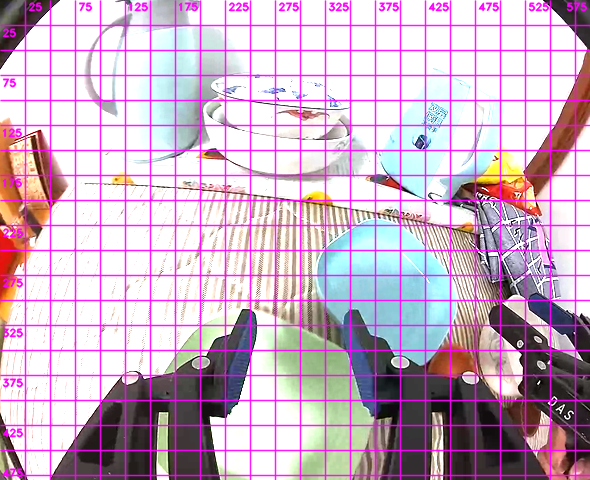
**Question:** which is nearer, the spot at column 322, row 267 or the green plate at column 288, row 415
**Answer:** the green plate at column 288, row 415

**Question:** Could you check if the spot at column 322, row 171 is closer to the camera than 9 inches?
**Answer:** no

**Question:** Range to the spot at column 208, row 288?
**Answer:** around 8.1 inches

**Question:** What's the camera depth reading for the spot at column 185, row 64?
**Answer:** around 8.8 inches

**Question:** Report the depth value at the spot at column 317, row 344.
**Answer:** around 6.4 inches

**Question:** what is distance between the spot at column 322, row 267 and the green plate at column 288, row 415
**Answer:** around 5.0 inches

